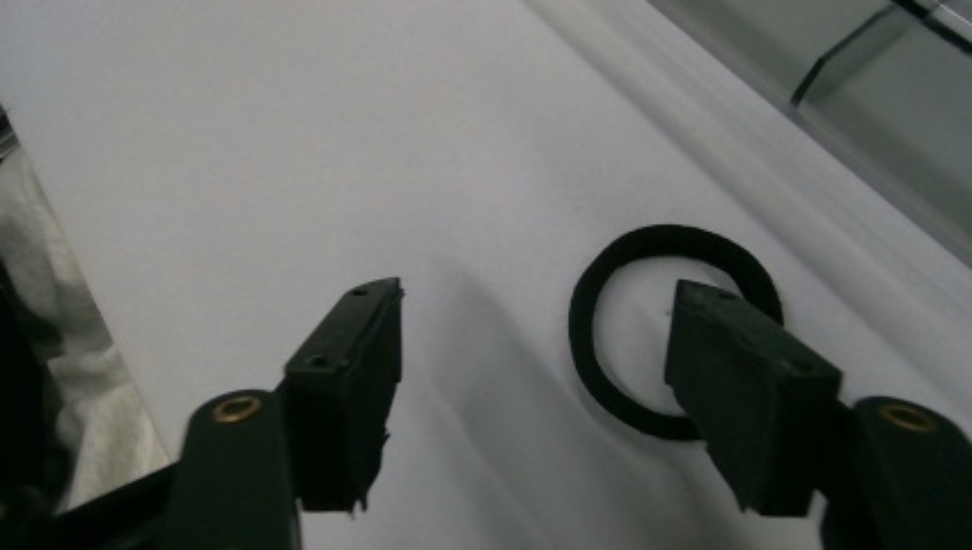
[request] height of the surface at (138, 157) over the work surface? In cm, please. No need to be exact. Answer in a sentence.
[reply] Measured up from the work surface, the surface at (138, 157) is at 0 centimeters.
